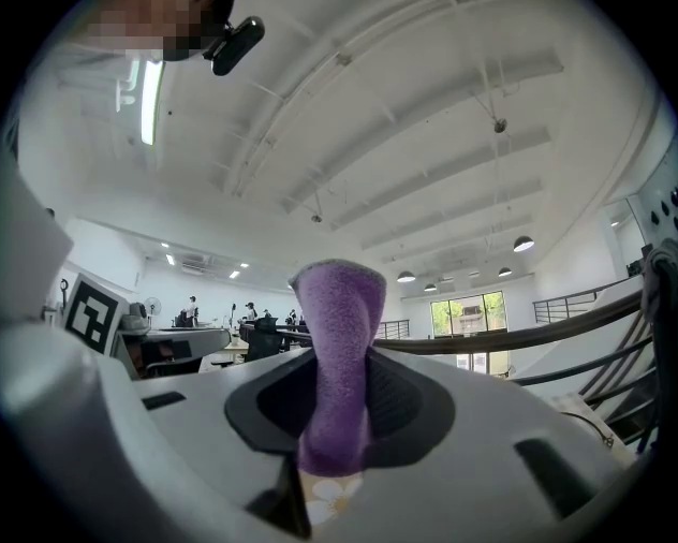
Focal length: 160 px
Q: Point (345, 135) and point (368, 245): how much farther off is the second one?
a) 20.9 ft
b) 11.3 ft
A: b) 11.3 ft
